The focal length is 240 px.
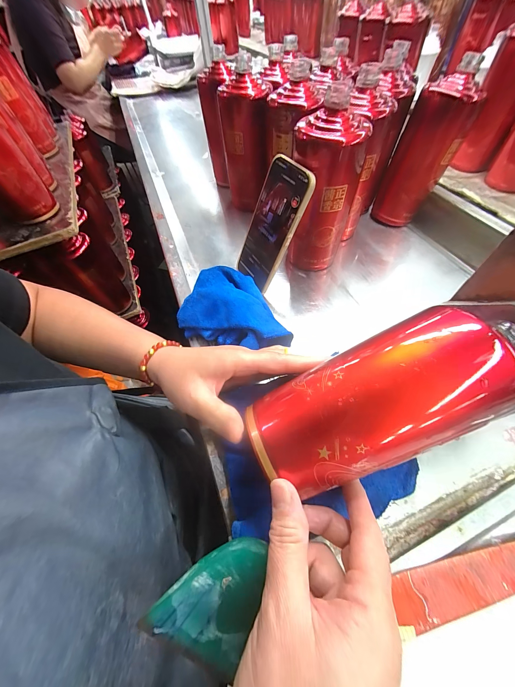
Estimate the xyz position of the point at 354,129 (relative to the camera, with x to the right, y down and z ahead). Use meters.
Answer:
(0.098, -0.216, 0.246)

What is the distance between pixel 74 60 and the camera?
0.92m

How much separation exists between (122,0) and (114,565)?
109.31 inches

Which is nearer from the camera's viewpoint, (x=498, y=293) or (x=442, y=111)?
(x=498, y=293)

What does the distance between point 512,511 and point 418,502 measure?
70mm

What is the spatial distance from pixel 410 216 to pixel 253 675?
53.5cm

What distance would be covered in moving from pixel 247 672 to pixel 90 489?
0.412ft

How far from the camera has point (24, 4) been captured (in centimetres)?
82.9

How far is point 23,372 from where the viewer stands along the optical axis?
170 millimetres

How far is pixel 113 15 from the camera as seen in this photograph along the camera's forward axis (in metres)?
1.60

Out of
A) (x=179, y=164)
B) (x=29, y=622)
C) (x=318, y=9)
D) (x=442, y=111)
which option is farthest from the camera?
(x=179, y=164)

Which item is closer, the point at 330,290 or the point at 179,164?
the point at 330,290

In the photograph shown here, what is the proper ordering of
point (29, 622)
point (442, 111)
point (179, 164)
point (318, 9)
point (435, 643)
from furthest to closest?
point (179, 164), point (318, 9), point (442, 111), point (435, 643), point (29, 622)

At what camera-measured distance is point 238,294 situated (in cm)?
31.0

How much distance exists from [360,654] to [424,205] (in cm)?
54.5

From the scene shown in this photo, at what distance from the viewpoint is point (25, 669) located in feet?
0.37

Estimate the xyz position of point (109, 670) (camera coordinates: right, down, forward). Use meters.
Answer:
(-0.089, 0.196, 0.146)

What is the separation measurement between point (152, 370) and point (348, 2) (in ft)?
3.20

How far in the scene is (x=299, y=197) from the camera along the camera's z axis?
10.70 inches

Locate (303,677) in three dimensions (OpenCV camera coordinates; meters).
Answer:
(0.018, 0.133, 0.097)

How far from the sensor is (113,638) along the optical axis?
0.499 ft

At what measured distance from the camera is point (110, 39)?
95.8cm

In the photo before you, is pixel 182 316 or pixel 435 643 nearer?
pixel 435 643
